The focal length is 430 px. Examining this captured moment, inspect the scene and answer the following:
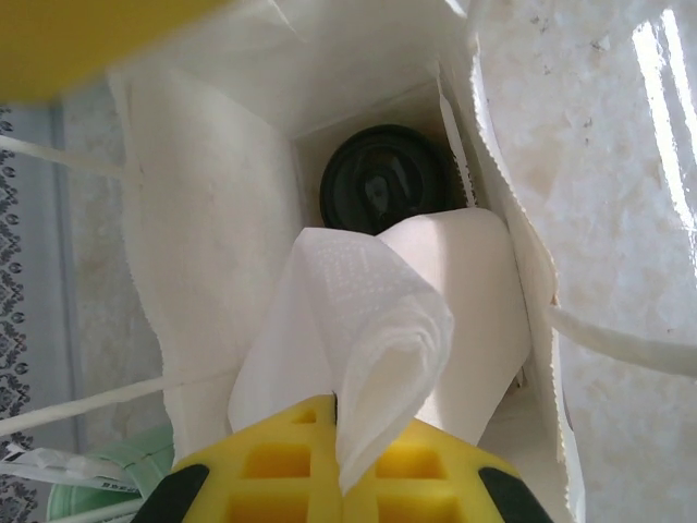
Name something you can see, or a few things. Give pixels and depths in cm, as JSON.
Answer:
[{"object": "takeout coffee", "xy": [381, 194], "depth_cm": 27.5}]

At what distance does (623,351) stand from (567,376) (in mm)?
44

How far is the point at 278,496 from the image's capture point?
60 millimetres

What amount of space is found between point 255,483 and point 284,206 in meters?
0.228

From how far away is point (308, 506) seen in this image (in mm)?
57

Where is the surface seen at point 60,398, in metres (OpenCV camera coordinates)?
(-0.354, 0.168, 0.534)

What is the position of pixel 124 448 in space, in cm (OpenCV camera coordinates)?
(-15.9, 13.4, 31.1)

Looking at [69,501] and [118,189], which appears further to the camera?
[118,189]

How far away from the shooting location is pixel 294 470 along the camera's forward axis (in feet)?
0.240

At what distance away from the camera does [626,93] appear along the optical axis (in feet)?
1.085

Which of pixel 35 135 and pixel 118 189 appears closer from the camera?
pixel 118 189

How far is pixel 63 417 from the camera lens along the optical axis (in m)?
0.530

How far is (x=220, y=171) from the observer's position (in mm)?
218

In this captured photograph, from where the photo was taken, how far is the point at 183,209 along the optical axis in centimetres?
18.8

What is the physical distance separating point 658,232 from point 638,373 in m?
0.107

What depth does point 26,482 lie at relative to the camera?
0.485m

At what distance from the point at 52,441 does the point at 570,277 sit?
0.599 m

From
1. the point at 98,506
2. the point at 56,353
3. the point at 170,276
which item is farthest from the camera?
the point at 56,353
